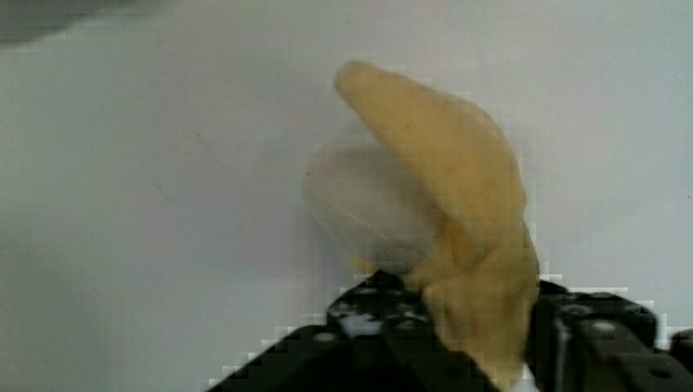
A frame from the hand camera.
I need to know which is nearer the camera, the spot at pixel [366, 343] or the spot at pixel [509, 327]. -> The spot at pixel [366, 343].
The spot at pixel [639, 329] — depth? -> About 0.120 meters.
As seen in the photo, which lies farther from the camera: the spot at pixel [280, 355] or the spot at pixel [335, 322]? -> The spot at pixel [335, 322].
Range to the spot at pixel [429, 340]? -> About 0.106 meters.
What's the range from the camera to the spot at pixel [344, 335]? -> About 0.111 meters.
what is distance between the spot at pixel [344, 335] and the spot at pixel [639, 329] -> About 0.071 meters.
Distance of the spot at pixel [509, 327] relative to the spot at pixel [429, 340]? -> About 0.048 meters.
